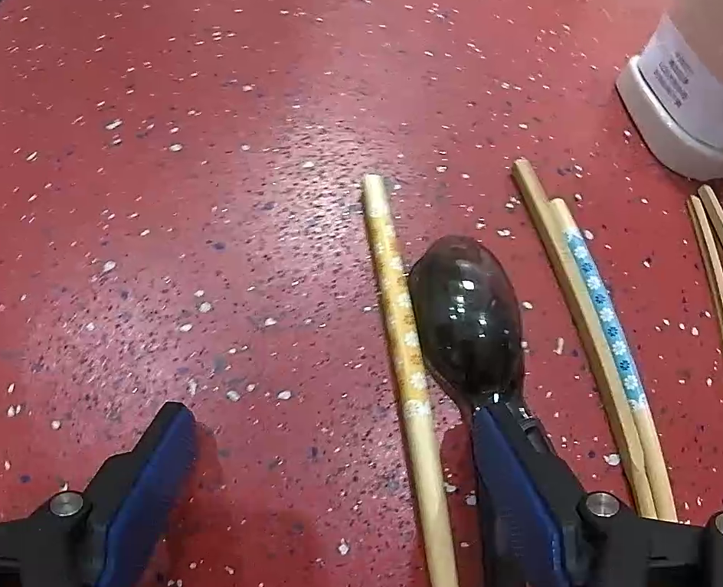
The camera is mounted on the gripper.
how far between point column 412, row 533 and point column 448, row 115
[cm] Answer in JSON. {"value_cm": 18.4}
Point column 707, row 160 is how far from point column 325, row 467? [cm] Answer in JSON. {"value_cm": 25.9}
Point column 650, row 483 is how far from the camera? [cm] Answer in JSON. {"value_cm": 14.0}
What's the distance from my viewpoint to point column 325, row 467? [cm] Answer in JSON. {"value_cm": 13.7}
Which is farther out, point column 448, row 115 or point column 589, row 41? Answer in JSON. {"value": "point column 589, row 41"}
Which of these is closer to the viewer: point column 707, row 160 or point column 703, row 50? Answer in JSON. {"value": "point column 703, row 50"}
